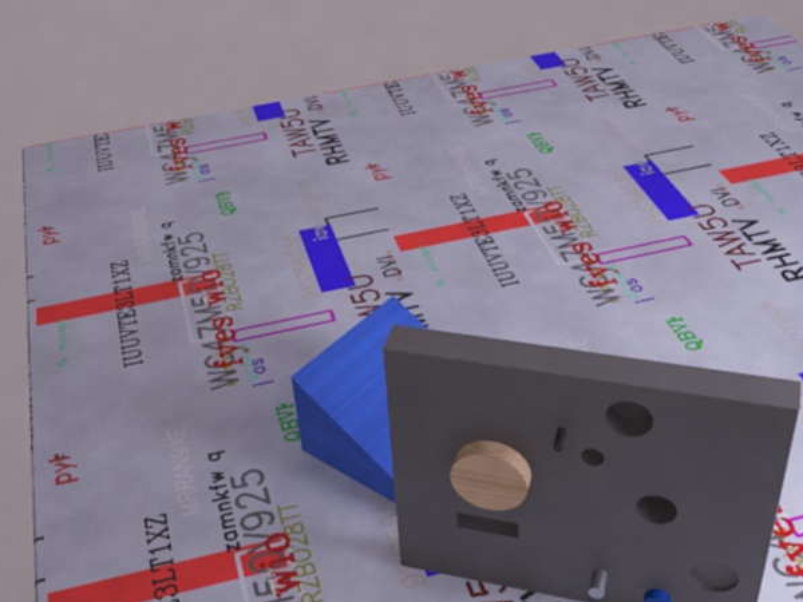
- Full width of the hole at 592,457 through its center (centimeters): 1.2 centimeters
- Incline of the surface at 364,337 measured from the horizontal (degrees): 28 deg
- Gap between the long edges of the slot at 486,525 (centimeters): 1.3 centimeters
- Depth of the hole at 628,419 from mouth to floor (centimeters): 1.3 centimeters
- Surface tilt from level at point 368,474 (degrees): 90 deg
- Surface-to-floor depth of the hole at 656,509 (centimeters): 1.7 centimeters
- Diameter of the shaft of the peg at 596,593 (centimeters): 0.9 centimeters
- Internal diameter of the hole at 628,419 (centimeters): 2.4 centimeters
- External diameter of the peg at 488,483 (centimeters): 4.2 centimeters
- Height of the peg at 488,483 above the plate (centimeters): 1.0 centimeters
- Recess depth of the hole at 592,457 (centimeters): 0.9 centimeters
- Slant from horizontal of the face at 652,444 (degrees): 90 deg
